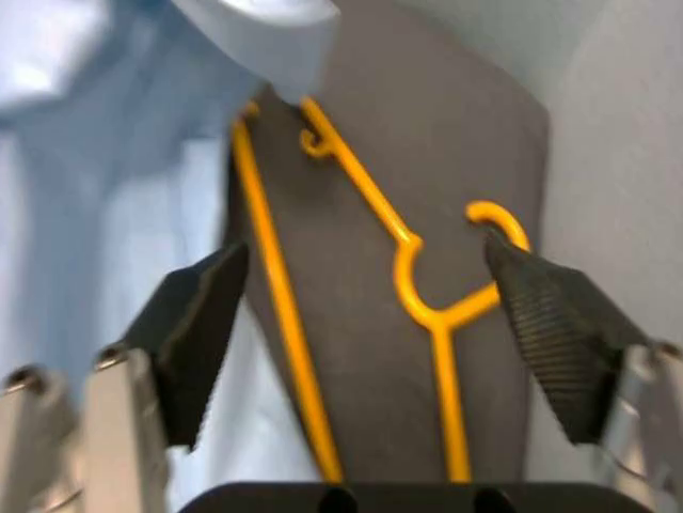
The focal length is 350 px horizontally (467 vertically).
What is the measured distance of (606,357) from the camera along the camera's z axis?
78 mm

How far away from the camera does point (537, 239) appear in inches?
12.93

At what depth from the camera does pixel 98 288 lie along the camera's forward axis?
0.697ft

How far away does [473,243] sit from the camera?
0.301m

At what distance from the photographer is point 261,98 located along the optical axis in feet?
1.004

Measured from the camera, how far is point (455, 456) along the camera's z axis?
237mm

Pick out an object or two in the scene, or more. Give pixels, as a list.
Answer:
- yellow hanger (407, 268)

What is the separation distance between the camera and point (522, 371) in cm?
27.4

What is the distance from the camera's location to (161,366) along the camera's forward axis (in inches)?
2.99

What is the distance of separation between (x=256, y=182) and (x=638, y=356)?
0.240m

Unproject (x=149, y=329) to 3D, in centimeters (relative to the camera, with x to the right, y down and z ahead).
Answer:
(-4.6, 1.3, 8.3)

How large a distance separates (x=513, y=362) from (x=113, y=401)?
280 millimetres

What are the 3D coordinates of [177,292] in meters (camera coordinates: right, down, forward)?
(-0.044, 0.007, 0.094)
